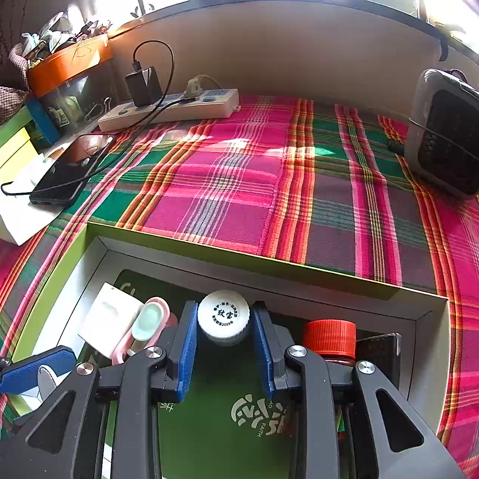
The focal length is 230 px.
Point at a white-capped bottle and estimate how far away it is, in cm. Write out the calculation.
Location: (223, 316)
Endpoints: (223, 290), (223, 345)
Size in the image = 345 − 290 = 55 px
Actual size ≈ 2.9 cm
Distance = focal length × actual size ÷ size in the image = 230 × 2.9 ÷ 55 = 12.1 cm
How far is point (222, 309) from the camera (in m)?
0.116
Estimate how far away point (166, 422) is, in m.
0.099
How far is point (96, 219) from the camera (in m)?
0.199
